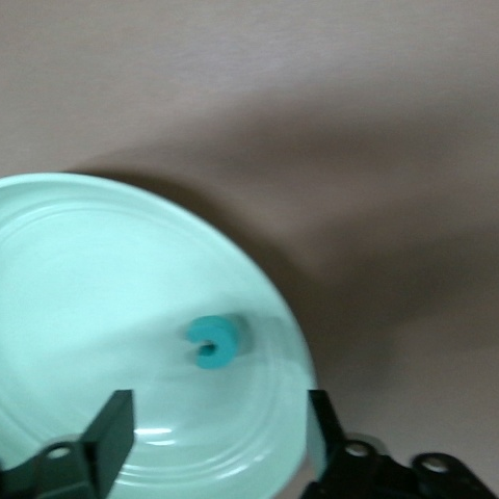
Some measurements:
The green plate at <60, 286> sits 0.095 meters from the gripper's fingertips.
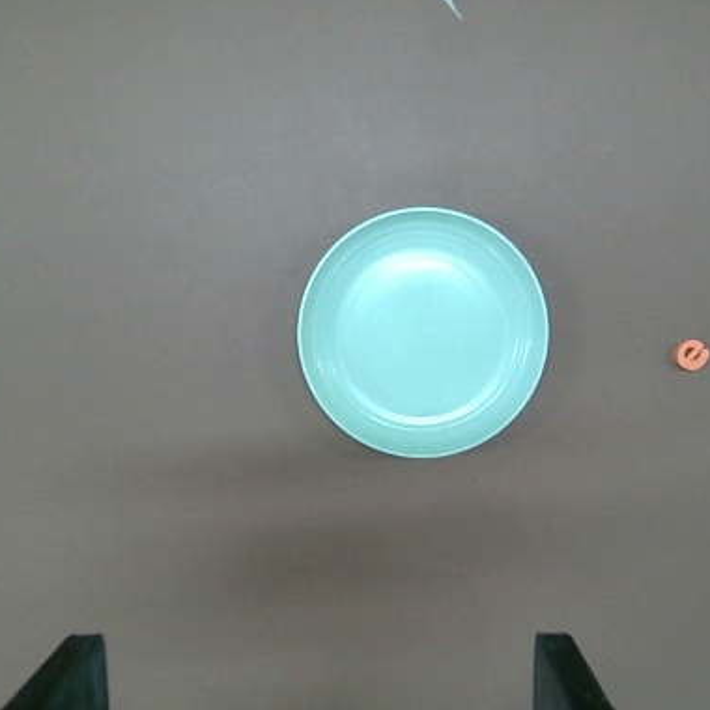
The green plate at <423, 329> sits 0.441 meters from the gripper's fingertips.
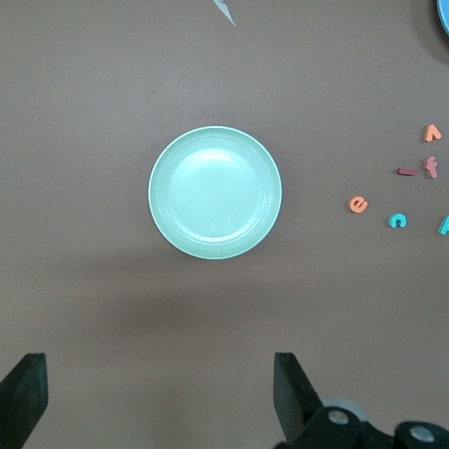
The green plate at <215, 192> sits 0.441 meters from the gripper's fingertips.
